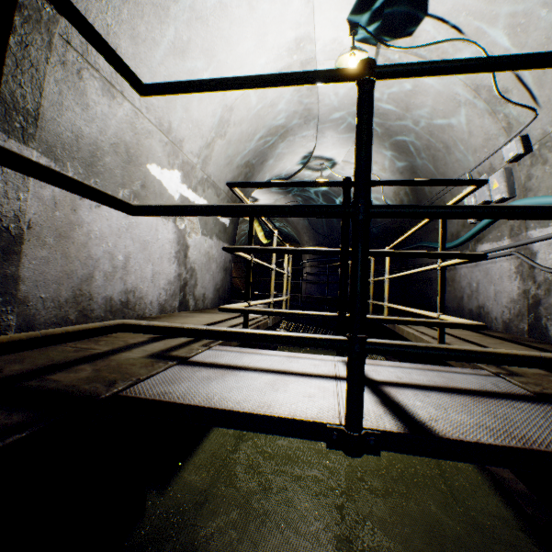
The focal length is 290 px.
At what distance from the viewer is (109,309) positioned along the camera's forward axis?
3.02 metres

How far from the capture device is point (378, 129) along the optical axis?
5879 millimetres

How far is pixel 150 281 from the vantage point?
367 centimetres

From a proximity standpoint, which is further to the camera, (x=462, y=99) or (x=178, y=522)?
(x=462, y=99)

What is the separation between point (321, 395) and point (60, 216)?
8.10 ft

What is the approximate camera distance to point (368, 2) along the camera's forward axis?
3297 millimetres

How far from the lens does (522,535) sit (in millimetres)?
1655

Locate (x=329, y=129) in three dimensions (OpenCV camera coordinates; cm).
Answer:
(109, -302, 597)

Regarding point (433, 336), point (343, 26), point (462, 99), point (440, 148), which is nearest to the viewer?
point (433, 336)

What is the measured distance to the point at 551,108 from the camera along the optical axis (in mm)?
3021

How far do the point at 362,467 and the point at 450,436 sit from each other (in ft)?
5.99

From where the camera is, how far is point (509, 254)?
3823mm

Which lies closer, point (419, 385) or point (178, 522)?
point (419, 385)

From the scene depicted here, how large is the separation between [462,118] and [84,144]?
16.1 ft

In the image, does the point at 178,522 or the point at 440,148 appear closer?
the point at 178,522

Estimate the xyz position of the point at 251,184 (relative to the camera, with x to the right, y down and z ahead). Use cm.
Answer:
(-19, -70, 223)

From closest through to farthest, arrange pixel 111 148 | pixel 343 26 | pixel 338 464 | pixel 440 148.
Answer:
pixel 338 464 → pixel 111 148 → pixel 343 26 → pixel 440 148

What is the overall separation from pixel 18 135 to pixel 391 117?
219 inches

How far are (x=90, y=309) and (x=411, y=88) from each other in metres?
5.34

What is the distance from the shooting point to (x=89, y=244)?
2.71 m

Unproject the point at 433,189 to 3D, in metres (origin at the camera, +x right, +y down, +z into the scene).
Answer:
(3.25, -1.78, 6.02)

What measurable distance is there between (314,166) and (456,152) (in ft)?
12.1

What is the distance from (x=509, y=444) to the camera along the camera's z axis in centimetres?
93
